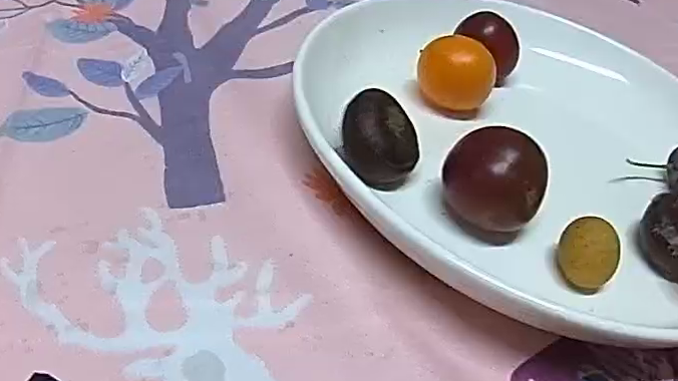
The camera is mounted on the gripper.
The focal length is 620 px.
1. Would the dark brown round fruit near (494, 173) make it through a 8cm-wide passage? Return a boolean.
true
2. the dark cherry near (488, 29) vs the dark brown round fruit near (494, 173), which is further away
In this photo, of the dark cherry near (488, 29) and the dark brown round fruit near (494, 173), the more distant one is the dark cherry.
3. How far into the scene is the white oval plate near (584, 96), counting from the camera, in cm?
The estimated depth of the white oval plate near (584, 96) from the camera is 34.3cm.
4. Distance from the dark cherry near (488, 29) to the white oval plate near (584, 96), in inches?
A string stretched from the white oval plate near (584, 96) to the dark cherry near (488, 29) would measure 3.1in.
